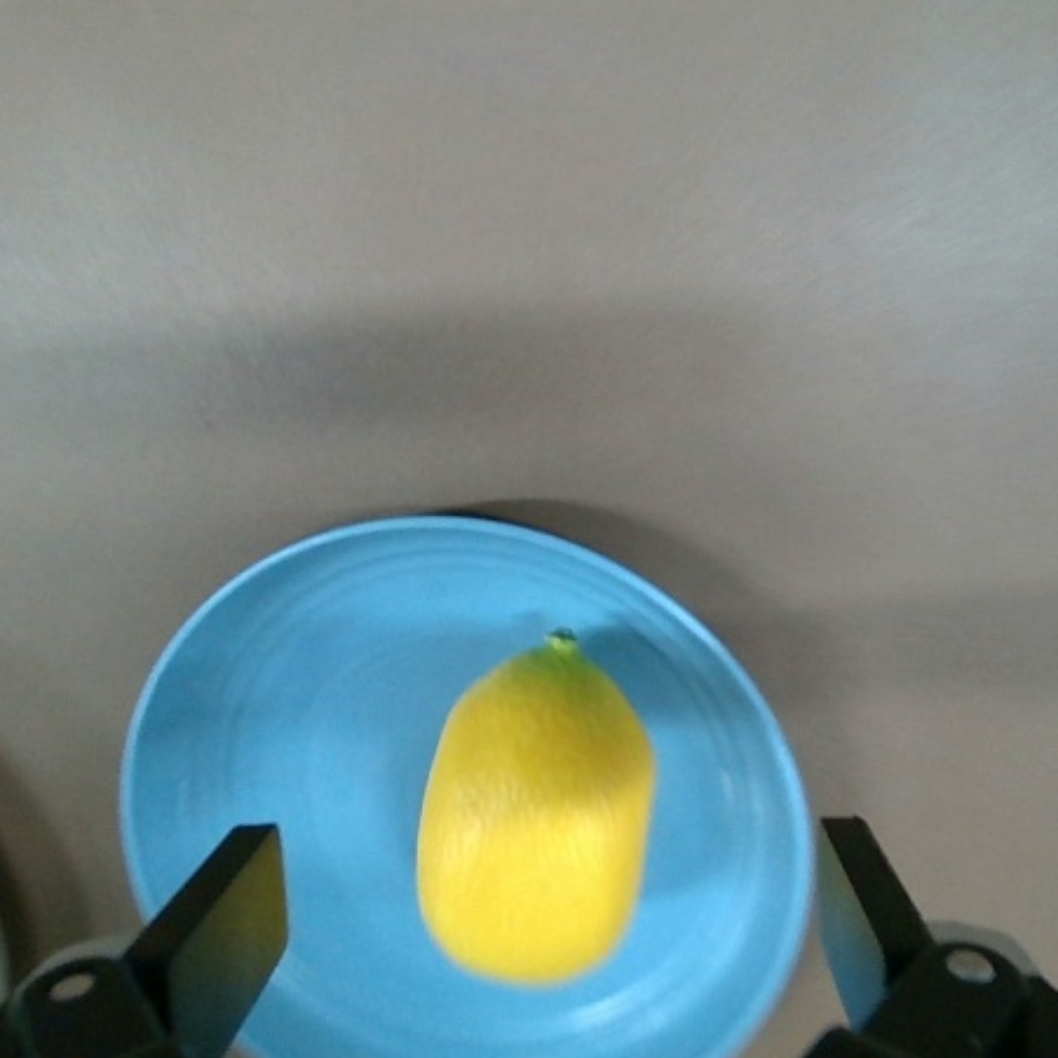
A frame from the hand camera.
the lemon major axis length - 8.7 centimetres
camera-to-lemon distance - 21.0 centimetres
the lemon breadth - 5.5 centimetres
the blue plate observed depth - 26.9 centimetres
